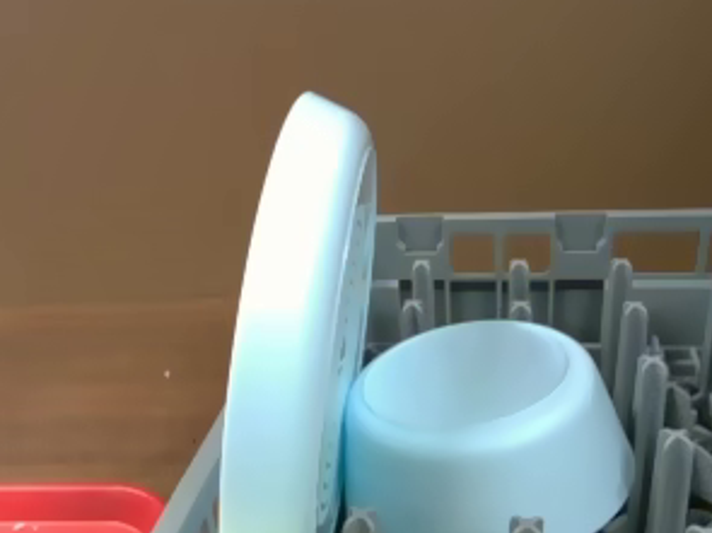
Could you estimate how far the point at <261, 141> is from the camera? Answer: 600 millimetres
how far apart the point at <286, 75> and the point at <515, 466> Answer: 392 millimetres
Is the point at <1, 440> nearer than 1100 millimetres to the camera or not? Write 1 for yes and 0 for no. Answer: 1
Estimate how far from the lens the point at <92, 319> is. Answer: 620 millimetres
